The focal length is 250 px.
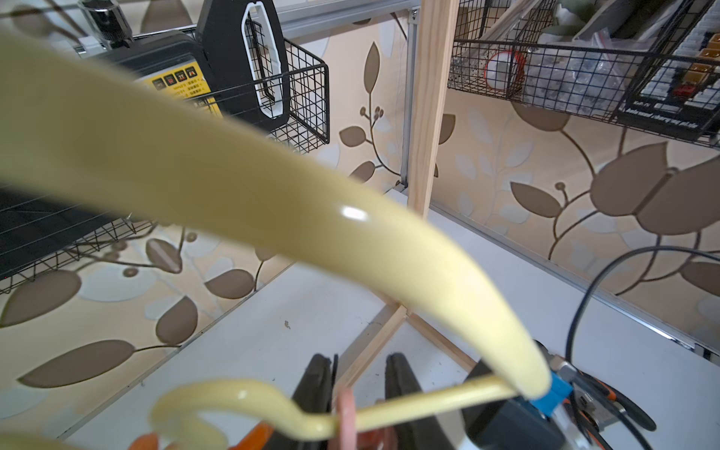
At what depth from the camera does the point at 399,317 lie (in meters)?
0.44

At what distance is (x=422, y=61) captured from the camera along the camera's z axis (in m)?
0.19

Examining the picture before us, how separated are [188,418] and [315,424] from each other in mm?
38

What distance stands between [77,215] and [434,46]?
28.0 centimetres

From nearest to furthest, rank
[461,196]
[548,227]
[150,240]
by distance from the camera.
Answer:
[150,240], [548,227], [461,196]

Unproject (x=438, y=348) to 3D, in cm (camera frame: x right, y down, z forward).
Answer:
(13.6, 20.1, 43.2)

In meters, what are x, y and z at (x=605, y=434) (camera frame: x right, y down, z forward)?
(0.335, 0.267, 0.340)

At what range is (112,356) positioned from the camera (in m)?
0.41

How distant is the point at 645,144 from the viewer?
39.1 cm

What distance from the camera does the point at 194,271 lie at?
44.1 cm

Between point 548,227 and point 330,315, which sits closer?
point 330,315

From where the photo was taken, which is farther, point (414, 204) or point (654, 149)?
point (654, 149)

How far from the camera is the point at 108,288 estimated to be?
0.36m

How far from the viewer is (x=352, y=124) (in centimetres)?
55.0

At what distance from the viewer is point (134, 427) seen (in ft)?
1.28

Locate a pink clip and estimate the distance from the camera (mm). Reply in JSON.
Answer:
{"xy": [345, 408], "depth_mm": 66}

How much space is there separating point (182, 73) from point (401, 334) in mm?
446

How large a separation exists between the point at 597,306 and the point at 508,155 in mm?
318
